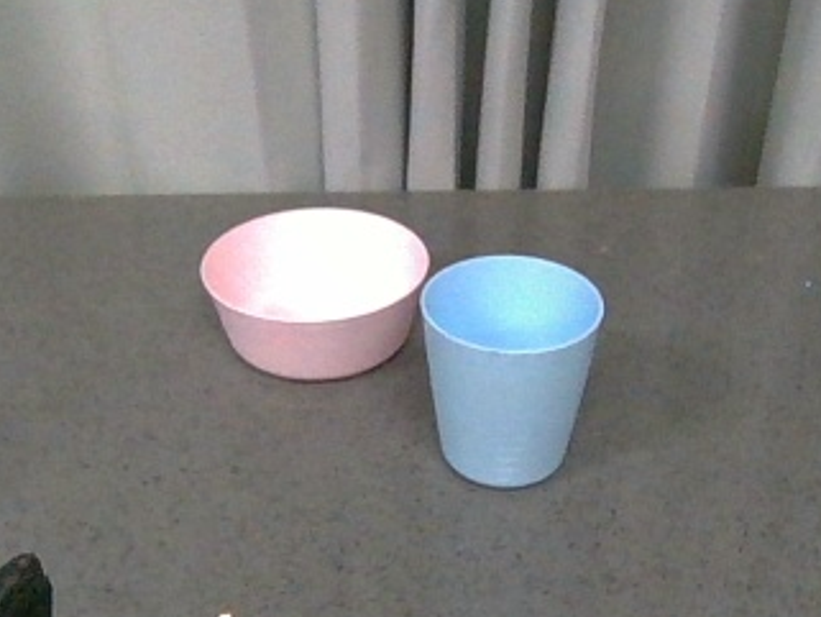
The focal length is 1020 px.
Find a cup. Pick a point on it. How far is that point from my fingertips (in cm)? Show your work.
Where the fingertips would meet: at (464, 579), depth ≈ 10.0 cm
Cup: at (512, 323), depth ≈ 46.6 cm
Ahead = object depth - fingertip depth = 46.6 - 10.0 = 36.6 cm
Right of the fingertips ≈ 5.1 cm
Down from the fingertips ≈ -3.4 cm
Distance = √(ahead² + right² + down²) = √(36.6² + 5.1² + (-3.4)²) = 37.1 cm
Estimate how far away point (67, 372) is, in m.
0.53
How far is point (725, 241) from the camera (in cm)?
64.0
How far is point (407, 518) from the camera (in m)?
0.43
